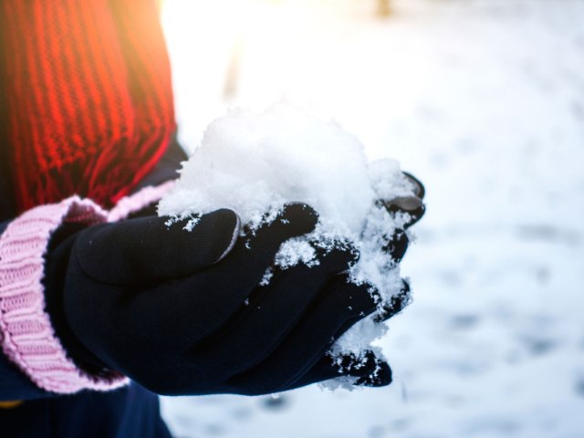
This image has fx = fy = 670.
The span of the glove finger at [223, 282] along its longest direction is 0.08 m.
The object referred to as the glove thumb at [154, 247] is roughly 0.07 m long.
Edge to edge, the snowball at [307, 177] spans 0.11 m.
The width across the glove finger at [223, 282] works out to 0.02 m.
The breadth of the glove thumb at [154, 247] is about 0.03 m.
